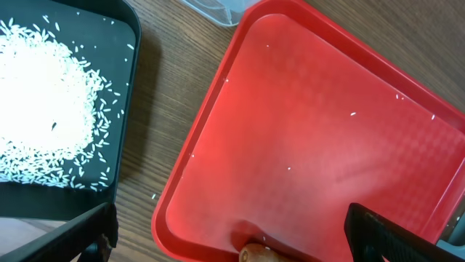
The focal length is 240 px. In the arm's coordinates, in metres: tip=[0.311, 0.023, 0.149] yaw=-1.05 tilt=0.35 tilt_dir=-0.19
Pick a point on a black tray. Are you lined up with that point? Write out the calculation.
Black tray: pixel (104, 26)
Where the gripper would land: (197, 136)
Offset right in the picture ≈ -0.081 m
Offset up in the picture ≈ 0.103 m
Picture right, in the arm's axes = (cos(yaw), sin(yaw)) = (cos(-1.05), sin(-1.05)) = (0.498, -0.867)
Picture up, in the arm's axes = (-sin(yaw), cos(yaw)) = (0.867, 0.498)
Move = offset right × picture right + offset up × picture up = -0.081 × (0.498, -0.867) + 0.103 × (0.867, 0.498) = (0.049, 0.122) m
Target = tip + move = (0.311, 0.023) + (0.049, 0.122) = (0.360, 0.145) m
Distance to move = √(0.049² + 0.122²) = 0.131 m
Lined up (within 0.02 m)? 0.131 ≥ 0.02, so no
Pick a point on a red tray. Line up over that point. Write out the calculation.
Red tray: pixel (322, 134)
Where the gripper would land: (197, 136)
Offset right in the picture ≈ 0.148 m
Offset up in the picture ≈ -0.004 m
Picture right, in the arm's axes = (cos(yaw), sin(yaw)) = (cos(-1.05), sin(-1.05)) = (0.498, -0.867)
Picture up, in the arm's axes = (-sin(yaw), cos(yaw)) = (0.867, 0.498)
Move = offset right × picture right + offset up × picture up = 0.148 × (0.498, -0.867) + (-0.004) × (0.867, 0.498) = (0.070, -0.130) m
Target = tip + move = (0.311, 0.023) + (0.070, -0.130) = (0.381, -0.107) m
Distance to move = √(0.070² + (-0.130)²) = 0.148 m
Lined up already (within 0.02 m)? 0.148 ≥ 0.02, so no
